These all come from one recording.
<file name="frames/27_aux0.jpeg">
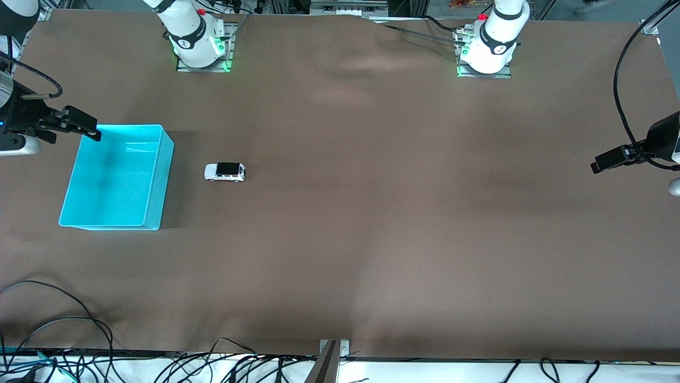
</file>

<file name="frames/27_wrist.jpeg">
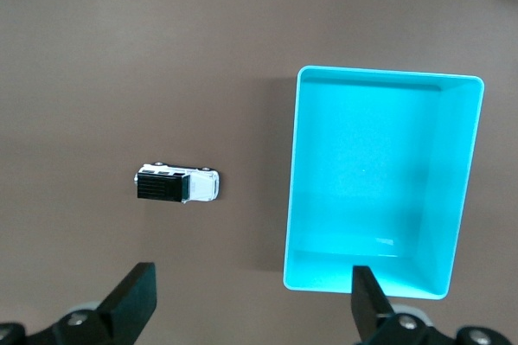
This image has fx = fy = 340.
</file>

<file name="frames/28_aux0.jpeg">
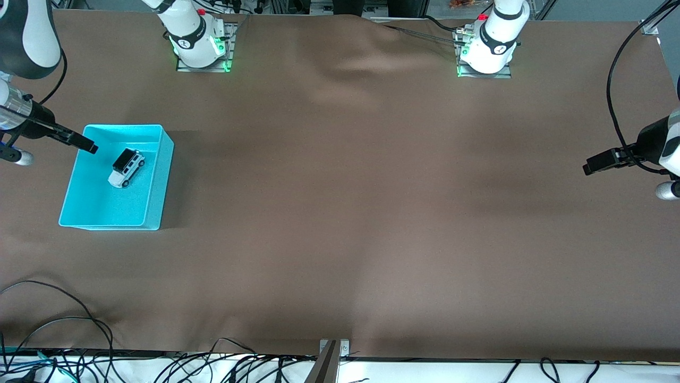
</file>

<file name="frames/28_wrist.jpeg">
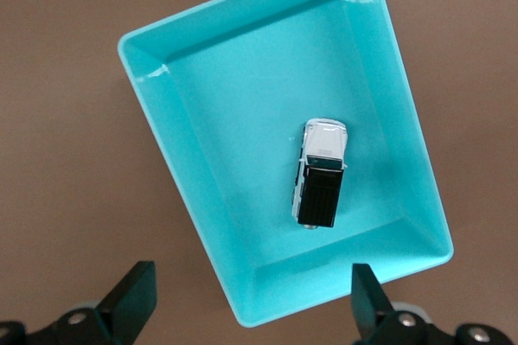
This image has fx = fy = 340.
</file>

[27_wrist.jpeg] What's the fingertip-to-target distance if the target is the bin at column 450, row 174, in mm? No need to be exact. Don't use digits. Four hundred twenty-two millimetres.
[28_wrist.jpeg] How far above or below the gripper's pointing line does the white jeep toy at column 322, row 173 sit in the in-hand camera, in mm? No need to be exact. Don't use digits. Up by eight millimetres.
